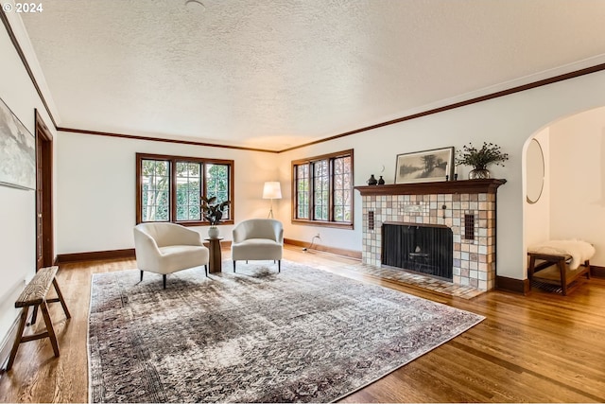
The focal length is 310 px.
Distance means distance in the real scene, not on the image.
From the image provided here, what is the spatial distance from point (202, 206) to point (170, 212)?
75.3 inches

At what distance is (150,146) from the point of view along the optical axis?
629cm

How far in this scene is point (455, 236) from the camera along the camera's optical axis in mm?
4074

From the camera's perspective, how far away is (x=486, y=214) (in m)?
3.79

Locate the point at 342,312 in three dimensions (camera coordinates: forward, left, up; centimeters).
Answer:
(300, -38, -106)

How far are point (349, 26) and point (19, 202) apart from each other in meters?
3.09

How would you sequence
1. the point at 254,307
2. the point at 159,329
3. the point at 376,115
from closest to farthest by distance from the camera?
the point at 159,329, the point at 254,307, the point at 376,115

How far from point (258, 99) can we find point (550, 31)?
3022 millimetres

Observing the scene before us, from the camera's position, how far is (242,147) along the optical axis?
7309 mm

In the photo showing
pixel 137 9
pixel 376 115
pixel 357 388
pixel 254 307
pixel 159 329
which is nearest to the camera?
pixel 357 388

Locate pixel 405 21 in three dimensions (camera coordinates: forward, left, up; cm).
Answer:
(234, -76, 134)

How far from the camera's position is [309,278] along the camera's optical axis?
432cm

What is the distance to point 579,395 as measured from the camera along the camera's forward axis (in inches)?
69.3

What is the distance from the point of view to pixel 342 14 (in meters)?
2.25

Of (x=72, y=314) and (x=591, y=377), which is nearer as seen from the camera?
(x=591, y=377)

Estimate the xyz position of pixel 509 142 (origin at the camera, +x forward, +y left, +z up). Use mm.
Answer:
(3715, -2451, 704)

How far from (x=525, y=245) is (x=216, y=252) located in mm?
4037

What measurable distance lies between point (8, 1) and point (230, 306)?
2.89m

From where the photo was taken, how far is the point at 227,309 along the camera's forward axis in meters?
3.10

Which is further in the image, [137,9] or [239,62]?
[239,62]

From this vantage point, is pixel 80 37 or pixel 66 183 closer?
pixel 80 37

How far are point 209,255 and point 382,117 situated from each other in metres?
3.44

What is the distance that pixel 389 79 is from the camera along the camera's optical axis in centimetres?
347
